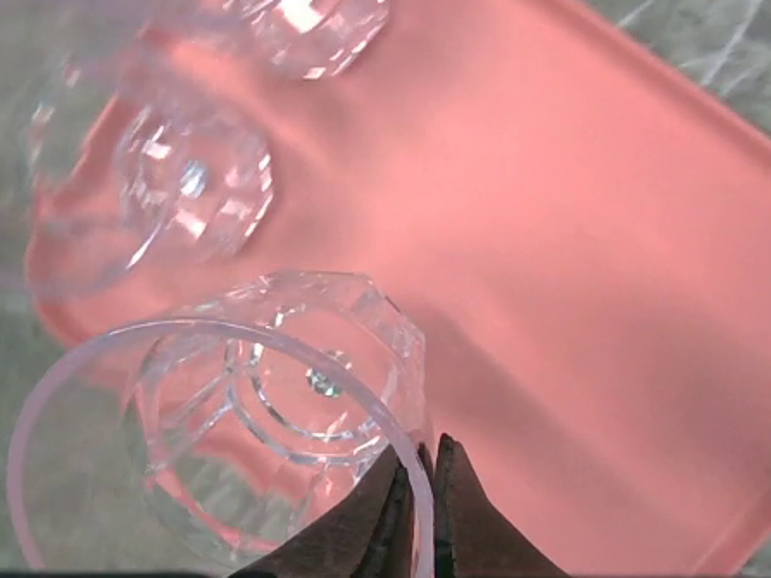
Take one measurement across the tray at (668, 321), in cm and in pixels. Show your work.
Actual size ≈ 16.2 cm
Opposite edges: (438, 430), (617, 32)
Size in pixels = √((617 − 438)² + (430 − 32)²) = 436 px
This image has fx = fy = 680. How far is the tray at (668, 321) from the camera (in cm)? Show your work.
Depth = focal length × actual size / size in pixels = 680 × 16.2 / 436 = 25.3 cm
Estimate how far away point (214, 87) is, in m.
0.266
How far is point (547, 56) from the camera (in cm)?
24.9
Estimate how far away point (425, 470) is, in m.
0.124
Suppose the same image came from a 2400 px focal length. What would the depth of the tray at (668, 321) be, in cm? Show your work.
Depth = focal length × actual size / size in pixels = 2400 × 16.2 / 436 = 89.2 cm
